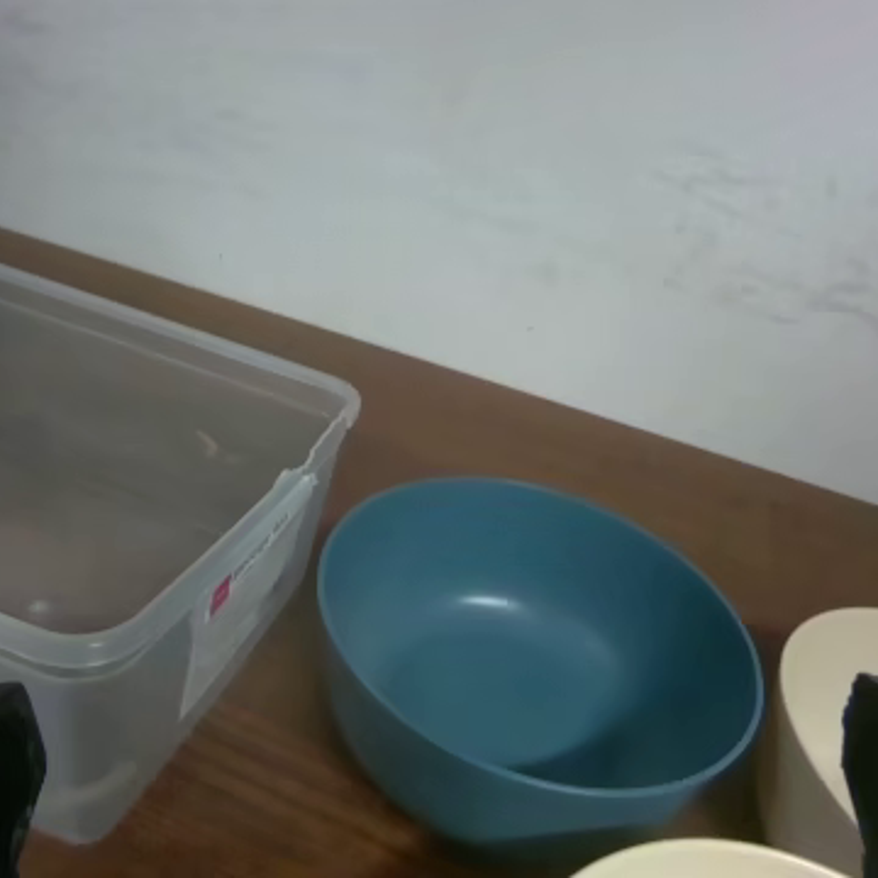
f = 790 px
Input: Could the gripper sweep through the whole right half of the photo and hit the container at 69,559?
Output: no
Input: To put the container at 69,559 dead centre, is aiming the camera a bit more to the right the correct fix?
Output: no
